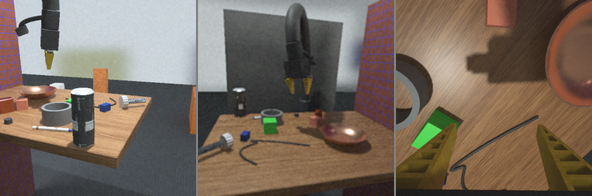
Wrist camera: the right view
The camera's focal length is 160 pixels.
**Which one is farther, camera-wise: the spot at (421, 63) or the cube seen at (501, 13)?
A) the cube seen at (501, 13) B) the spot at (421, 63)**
B

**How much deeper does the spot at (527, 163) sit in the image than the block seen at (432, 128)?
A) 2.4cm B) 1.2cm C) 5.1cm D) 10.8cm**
D

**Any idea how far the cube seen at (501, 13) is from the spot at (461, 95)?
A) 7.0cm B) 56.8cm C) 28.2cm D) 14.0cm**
D

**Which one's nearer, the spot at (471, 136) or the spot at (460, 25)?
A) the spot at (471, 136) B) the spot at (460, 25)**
B

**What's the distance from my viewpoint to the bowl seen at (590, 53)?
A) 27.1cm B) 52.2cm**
A

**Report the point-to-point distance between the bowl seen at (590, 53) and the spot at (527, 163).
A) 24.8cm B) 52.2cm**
A

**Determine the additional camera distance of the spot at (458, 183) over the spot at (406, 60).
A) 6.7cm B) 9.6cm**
B

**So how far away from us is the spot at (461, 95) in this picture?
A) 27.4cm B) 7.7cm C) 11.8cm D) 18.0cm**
A

